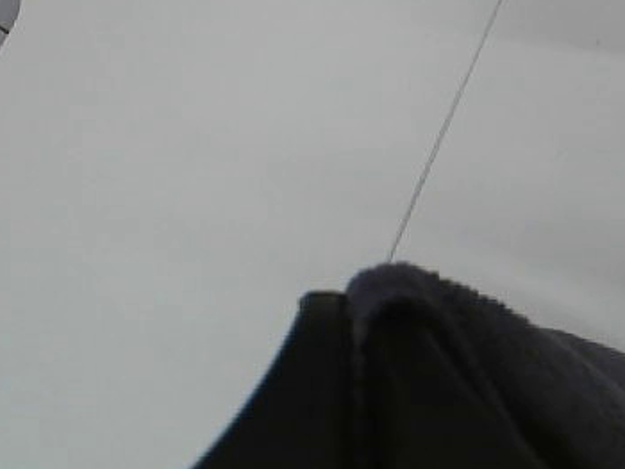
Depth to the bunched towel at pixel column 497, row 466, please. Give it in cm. 7.9 cm.
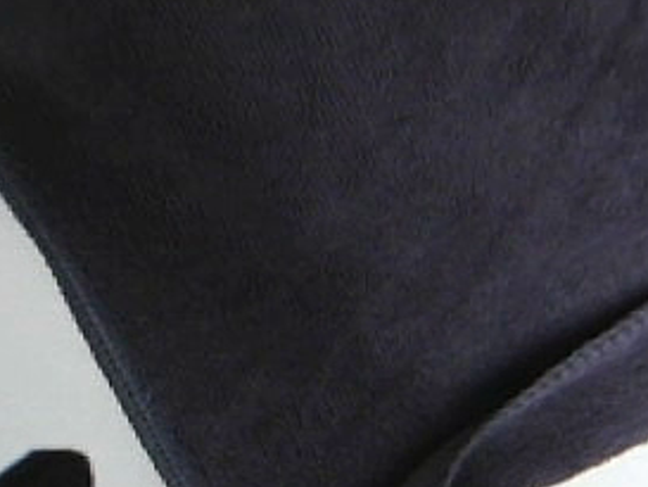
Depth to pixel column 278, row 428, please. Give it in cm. 25.1 cm.
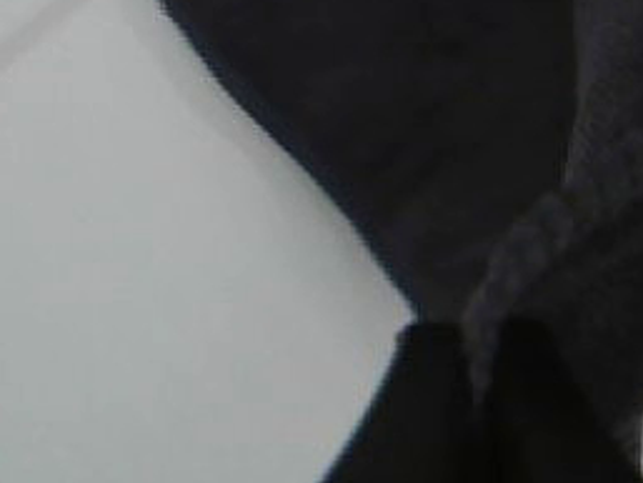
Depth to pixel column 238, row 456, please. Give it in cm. 31.7 cm.
